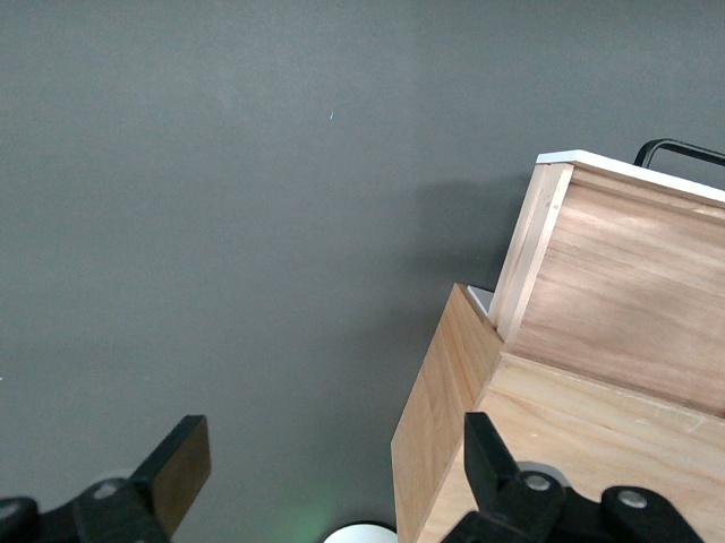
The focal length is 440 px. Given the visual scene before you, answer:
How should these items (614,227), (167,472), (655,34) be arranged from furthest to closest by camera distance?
(655,34) → (614,227) → (167,472)

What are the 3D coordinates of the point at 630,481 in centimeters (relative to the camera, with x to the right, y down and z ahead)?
(23.8, 18.5, 39.1)

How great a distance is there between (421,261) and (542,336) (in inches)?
6.72

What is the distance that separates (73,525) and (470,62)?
1.716 ft

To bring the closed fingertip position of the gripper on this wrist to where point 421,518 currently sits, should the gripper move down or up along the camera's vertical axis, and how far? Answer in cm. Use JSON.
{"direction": "down", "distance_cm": 17.1}

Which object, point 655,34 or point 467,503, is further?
point 655,34

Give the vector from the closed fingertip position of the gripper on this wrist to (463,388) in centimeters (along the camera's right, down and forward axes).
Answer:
(10.4, 4.5, 25.4)

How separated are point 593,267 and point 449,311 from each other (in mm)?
173

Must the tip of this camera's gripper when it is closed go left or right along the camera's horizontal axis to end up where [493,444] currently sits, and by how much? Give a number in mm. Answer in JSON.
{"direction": "right", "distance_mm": 47}

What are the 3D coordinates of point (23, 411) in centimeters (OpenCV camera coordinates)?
(-49.1, 19.3, 62.3)

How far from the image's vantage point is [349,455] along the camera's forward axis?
25.15 inches

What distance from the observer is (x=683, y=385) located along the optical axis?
0.465 metres

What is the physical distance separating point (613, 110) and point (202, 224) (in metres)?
0.506

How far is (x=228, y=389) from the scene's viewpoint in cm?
61.0

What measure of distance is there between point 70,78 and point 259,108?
0.218 meters

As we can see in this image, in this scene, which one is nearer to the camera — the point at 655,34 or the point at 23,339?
the point at 655,34

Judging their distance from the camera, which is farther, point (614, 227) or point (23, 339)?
point (23, 339)

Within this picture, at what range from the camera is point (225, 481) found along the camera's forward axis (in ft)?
2.146

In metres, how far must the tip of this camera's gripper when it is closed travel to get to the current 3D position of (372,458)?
0.519

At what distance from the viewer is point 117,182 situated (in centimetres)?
53.0

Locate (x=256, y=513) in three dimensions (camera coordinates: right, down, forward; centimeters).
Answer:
(-16.9, 36.5, 67.1)

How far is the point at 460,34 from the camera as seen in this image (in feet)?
1.578

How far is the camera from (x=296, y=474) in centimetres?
64.9

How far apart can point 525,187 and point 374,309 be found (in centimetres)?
24.0

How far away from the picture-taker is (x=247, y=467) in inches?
25.47

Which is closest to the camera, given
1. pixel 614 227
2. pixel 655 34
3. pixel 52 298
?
pixel 614 227

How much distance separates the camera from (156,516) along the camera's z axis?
116 mm
